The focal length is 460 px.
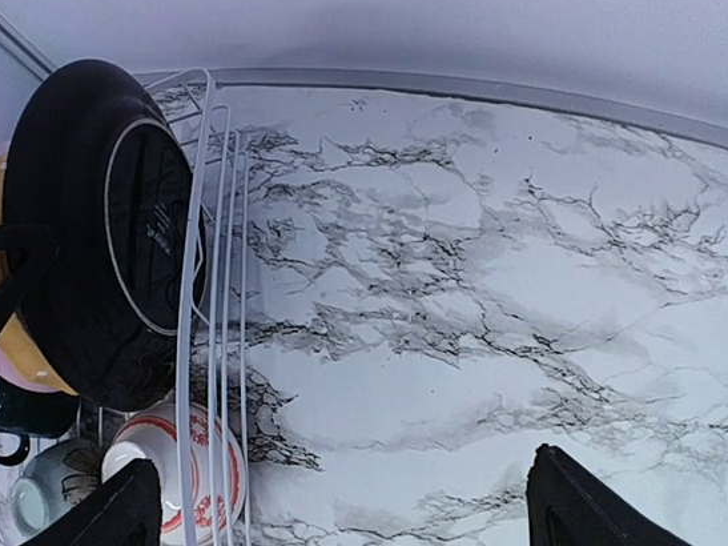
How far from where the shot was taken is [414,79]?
0.395m

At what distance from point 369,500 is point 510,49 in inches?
14.47

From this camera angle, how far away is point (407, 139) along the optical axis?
14.76 inches

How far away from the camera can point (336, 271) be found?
35.2cm

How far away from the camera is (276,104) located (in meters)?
0.426

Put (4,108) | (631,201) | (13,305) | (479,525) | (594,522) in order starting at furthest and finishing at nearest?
1. (4,108)
2. (631,201)
3. (479,525)
4. (13,305)
5. (594,522)

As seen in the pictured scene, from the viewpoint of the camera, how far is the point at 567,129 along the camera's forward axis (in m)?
0.341

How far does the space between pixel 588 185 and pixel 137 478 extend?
13.58 inches

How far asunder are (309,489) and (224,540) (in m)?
0.085

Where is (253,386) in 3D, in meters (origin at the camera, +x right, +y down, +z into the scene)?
(-0.084, 0.088, 0.337)

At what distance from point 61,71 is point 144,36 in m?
0.330

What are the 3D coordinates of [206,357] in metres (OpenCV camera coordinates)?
(-0.128, 0.070, 0.356)

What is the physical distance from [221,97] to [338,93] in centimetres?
13.6

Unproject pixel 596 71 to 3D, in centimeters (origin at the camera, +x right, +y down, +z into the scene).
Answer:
(19.9, -16.7, 32.8)

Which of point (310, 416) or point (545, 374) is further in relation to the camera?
point (310, 416)

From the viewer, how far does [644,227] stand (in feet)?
0.988

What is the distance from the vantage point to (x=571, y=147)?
33.6 cm

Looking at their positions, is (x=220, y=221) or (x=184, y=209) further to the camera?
(x=220, y=221)

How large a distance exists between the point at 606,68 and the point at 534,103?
0.235ft

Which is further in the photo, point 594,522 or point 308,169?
point 308,169

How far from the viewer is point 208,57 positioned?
0.468 metres

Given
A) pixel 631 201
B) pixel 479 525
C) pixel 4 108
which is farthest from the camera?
pixel 4 108

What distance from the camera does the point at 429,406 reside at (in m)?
0.303
